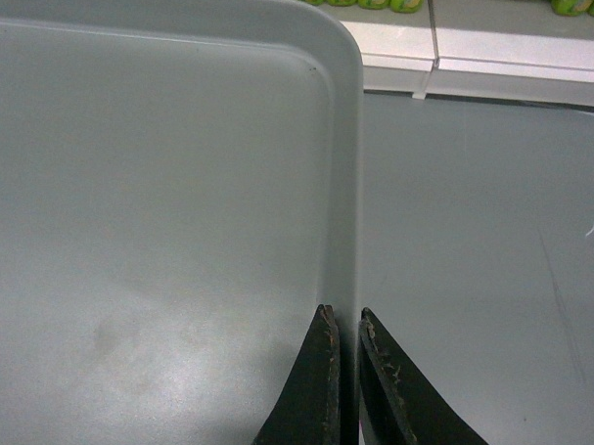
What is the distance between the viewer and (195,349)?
10.2 centimetres

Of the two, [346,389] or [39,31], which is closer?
[346,389]

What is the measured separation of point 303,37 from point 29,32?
0.347 ft

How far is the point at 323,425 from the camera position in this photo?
0.062m

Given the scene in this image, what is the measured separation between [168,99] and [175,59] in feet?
0.067

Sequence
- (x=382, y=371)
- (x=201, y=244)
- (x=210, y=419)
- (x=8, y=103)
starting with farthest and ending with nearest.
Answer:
(x=8, y=103), (x=201, y=244), (x=210, y=419), (x=382, y=371)

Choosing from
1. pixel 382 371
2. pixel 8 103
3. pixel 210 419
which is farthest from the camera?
pixel 8 103

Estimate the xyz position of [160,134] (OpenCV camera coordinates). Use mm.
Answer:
(-45, -29, 130)

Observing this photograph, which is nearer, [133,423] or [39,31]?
[133,423]

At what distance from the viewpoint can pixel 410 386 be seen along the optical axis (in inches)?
2.72

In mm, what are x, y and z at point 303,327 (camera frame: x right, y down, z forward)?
(2, 28, 103)

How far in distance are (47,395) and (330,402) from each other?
75 mm

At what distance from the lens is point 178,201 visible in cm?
11.9

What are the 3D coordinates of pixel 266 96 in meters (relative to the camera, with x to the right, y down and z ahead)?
(-0.011, -0.045, 0.139)

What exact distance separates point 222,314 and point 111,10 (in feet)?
0.406

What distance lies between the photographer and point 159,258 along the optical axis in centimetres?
11.3

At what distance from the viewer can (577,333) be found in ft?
2.779

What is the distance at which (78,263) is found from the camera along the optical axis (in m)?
0.111

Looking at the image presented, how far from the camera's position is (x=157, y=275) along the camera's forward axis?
0.362 ft

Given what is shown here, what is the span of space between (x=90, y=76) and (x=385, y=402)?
0.469 ft

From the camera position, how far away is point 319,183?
0.124m

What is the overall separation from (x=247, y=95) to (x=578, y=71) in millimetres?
1223

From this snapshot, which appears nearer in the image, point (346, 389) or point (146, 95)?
point (346, 389)
